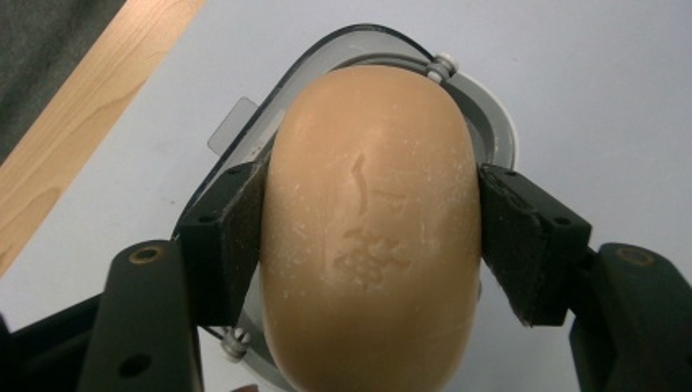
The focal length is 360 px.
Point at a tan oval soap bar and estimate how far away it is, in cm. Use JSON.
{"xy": [371, 219], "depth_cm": 8.2}
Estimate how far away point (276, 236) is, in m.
0.089
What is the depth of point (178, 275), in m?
0.066
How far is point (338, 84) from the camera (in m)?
0.097
